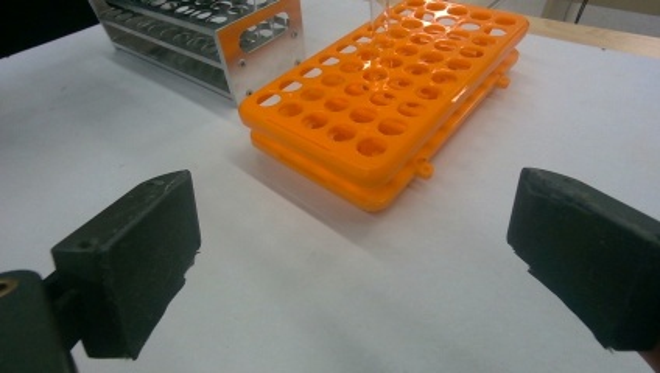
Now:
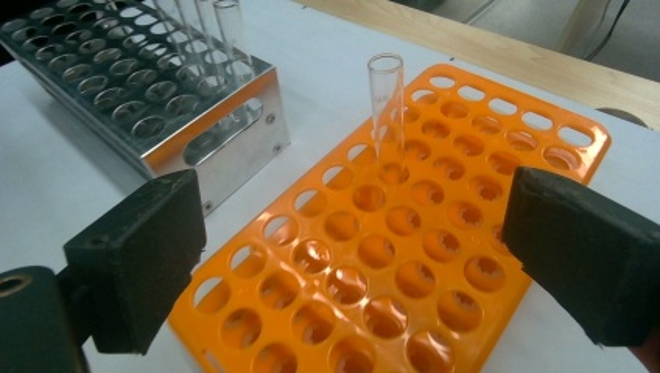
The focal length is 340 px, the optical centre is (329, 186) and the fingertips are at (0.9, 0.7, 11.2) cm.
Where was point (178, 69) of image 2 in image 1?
out of view
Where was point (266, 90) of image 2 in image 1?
[292, 9]
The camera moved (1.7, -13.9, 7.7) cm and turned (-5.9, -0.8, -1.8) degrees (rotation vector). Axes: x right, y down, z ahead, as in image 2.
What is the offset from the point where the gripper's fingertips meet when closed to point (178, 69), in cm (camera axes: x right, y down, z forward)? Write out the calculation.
In image 1: out of view, so can't triangulate
Depth by eye: about 22.6 cm
Right of the camera = (x - centre x) * depth / focal length = (178 - 329) * 22.6 / 340 = -10.0 cm
Down from the camera = (y - centre y) * depth / focal length = (69 - 186) * 22.6 / 340 = -7.8 cm
Offset = (right, down, depth) - fingertips = (-10.0, -7.8, 22.6) - (0.9, 0.7, 11.2) = (-10.9, -8.5, 11.4) cm
Between the fingers? no
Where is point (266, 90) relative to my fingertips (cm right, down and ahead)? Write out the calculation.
In image 1: (292, 9)
Lens distortion: small
Without the rotation = (292, 9) rotated by (5.9, 0.8, 1.8) degrees = (301, -39)
Disparity in y = -39 - 90 = -129 px
Pixels from centre = -39 - 186 = -225 px
Depth = (focal length * move down - pixels from centre * move ahead) / disparity = (340 * (-13.9) - (-225) * 7.7) / (-129) = (-4726 - (-1732.5)) / (-129) = -2993.5 / (-129) = 23.2 cm
Right of the camera = (x - centre x) * depth / focal length = (266 - 329) * 23.2 / 340 = -4.3 cm
Down from the camera = (y - centre y) * depth / focal length = (90 - 186) * 23.2 / 340 = -6.6 cm
Offset = (right, down, depth) - fingertips = (-4.3, -6.6, 23.2) - (0.9, 0.7, 11.2) = (-5.2, -7.3, 12.0) cm
Between the fingers? no
